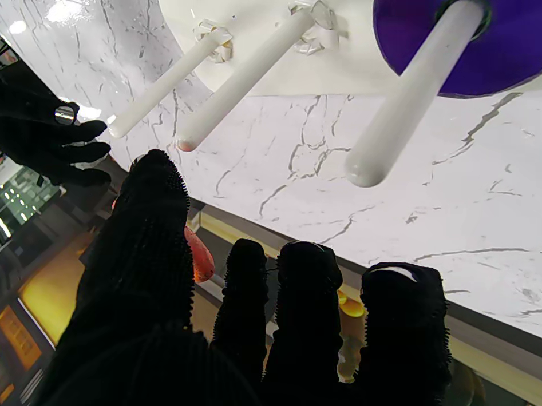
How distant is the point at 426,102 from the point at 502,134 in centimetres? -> about 12.8 cm
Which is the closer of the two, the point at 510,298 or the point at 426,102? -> the point at 426,102
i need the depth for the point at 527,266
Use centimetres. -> about 24.0 cm
